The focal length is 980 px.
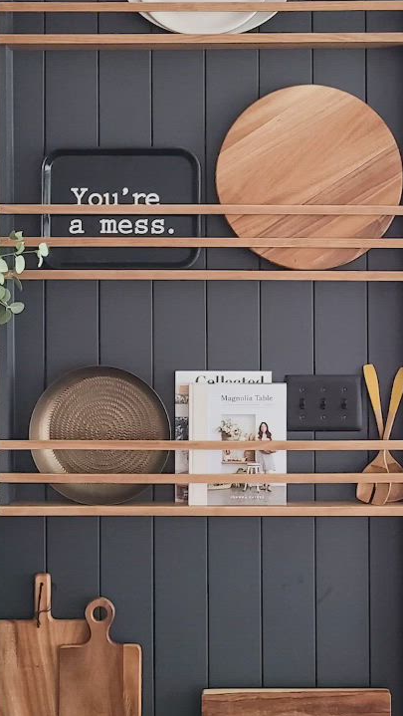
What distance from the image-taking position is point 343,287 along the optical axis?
7.06ft

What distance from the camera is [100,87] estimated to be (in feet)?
6.98

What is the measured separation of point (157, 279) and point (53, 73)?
1.66 ft

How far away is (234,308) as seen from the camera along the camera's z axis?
7.04ft

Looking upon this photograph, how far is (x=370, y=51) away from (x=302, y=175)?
1.04ft

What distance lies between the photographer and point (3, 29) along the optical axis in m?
2.09

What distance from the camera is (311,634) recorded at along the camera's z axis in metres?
2.17

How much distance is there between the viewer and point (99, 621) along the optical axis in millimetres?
2136

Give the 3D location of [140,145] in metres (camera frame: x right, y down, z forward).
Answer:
(-0.13, -0.46, 2.13)

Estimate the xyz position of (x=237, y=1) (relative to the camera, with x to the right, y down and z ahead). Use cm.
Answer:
(8, -76, 208)

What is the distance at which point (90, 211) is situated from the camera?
2057mm

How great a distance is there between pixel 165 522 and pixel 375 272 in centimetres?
71

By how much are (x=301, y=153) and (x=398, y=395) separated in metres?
0.56

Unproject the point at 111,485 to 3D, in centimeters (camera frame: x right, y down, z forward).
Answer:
(-19, 28, 213)

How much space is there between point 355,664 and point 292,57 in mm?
1331

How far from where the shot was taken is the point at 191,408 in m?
2.11

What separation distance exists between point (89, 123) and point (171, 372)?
572 millimetres

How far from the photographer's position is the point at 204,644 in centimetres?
217
